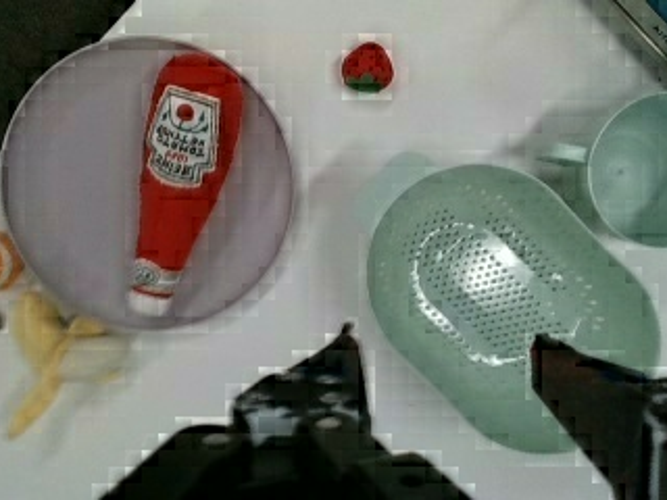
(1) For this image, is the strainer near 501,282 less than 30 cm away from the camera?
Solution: no
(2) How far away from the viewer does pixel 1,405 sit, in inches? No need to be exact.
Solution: 22
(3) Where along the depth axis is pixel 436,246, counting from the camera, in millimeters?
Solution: 539
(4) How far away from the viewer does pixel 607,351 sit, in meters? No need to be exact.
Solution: 0.52
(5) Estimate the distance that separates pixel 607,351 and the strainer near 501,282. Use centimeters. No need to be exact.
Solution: 10
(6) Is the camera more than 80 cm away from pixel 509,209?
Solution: no
